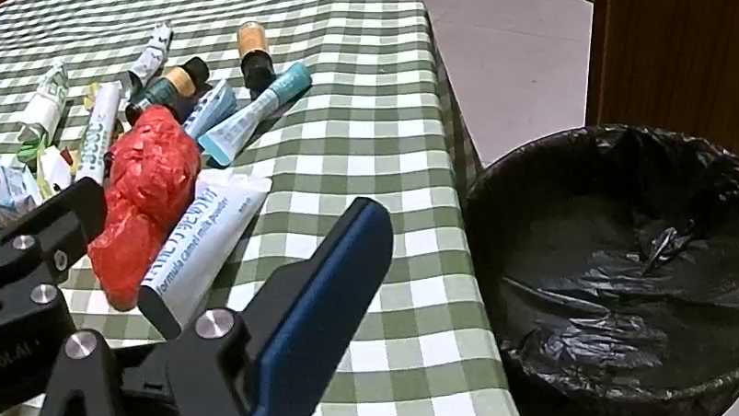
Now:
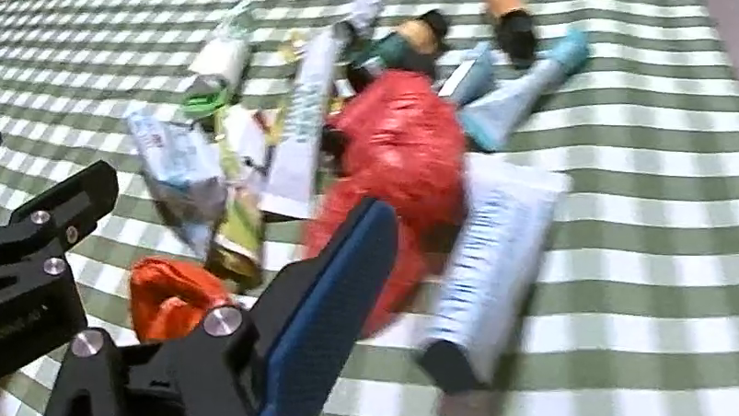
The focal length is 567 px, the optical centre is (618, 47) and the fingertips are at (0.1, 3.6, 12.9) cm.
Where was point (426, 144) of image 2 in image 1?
[158, 156]
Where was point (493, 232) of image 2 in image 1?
[196, 219]
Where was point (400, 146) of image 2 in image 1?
[141, 159]
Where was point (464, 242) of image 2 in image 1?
[176, 228]
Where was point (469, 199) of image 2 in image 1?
[193, 199]
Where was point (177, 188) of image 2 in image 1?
[8, 209]
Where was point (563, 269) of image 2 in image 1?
[254, 250]
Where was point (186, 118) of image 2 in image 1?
[20, 162]
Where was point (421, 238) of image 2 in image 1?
[163, 233]
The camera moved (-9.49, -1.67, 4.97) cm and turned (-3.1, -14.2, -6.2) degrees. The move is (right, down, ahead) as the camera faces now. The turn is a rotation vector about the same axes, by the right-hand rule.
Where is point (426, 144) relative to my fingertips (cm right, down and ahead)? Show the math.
Match in image 1: (158, 156)
Lens distortion: too large to triangulate
Depth ~ 19.6 cm
Right of the camera ~ -7.0 cm
Down from the camera ~ 3.5 cm
From the fingertips = (right, down, depth) - fingertips = (-7.0, 3.5, 19.6) - (0.1, 3.6, 12.9) = (-7.1, -0.1, 6.7) cm
If I closed now, would that point be between the fingertips? no
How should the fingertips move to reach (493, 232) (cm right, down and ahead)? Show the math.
Match in image 1: (196, 219)
Lens distortion: too large to triangulate
Depth ~ 17.9 cm
Right of the camera ~ -4.2 cm
Down from the camera ~ 6.2 cm
From the fingertips = (right, down, depth) - fingertips = (-4.2, 6.2, 17.9) - (0.1, 3.6, 12.9) = (-4.3, 2.6, 5.0) cm
If I closed now, would that point be between the fingertips? no
